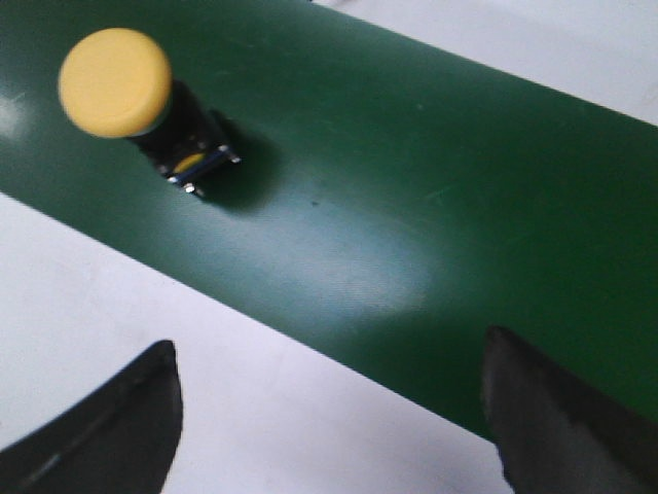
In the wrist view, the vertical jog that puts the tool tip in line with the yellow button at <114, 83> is 6 cm up.
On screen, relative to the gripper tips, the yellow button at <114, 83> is higher.
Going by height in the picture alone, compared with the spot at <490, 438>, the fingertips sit higher.
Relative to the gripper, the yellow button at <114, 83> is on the left.
